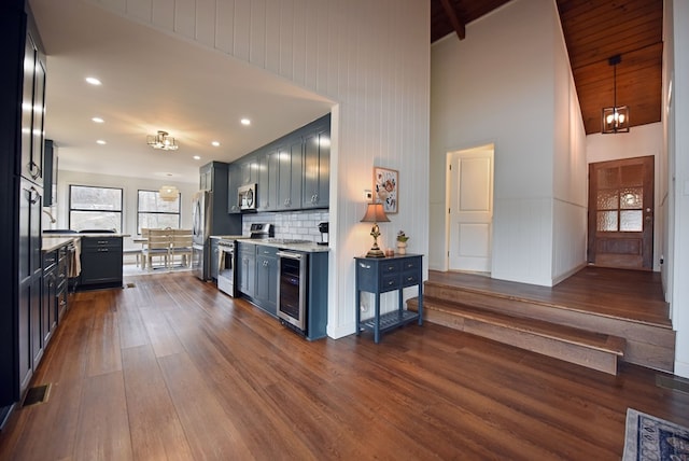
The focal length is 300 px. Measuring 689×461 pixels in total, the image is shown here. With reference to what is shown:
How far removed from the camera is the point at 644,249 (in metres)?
5.74

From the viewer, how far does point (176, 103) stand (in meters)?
3.31

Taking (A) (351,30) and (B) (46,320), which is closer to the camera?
(B) (46,320)

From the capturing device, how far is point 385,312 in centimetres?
364

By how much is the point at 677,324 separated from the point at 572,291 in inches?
54.8

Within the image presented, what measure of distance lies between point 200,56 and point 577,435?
358cm

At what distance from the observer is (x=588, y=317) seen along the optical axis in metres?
2.85

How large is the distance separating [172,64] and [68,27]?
2.09 feet

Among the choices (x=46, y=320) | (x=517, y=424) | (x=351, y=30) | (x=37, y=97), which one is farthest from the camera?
(x=351, y=30)

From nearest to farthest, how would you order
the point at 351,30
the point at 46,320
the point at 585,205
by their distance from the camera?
the point at 46,320 < the point at 351,30 < the point at 585,205

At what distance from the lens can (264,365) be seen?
2459mm

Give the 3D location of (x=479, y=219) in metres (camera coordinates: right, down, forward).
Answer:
(2.30, -0.19, 5.05)

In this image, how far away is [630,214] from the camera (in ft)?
19.4

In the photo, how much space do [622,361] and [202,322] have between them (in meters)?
4.17

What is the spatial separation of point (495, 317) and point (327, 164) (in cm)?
252

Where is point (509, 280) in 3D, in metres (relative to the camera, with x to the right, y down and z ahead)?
(2.40, 0.73, 4.31)

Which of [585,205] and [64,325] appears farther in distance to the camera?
[585,205]

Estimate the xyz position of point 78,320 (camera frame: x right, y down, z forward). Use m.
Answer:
(-3.12, 1.05, 3.48)

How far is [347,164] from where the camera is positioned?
320 centimetres

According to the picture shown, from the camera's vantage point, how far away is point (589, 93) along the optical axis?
5.66 m

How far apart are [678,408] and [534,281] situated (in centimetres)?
226

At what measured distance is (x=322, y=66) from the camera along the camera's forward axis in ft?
9.87

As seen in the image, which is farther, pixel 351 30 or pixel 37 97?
pixel 351 30
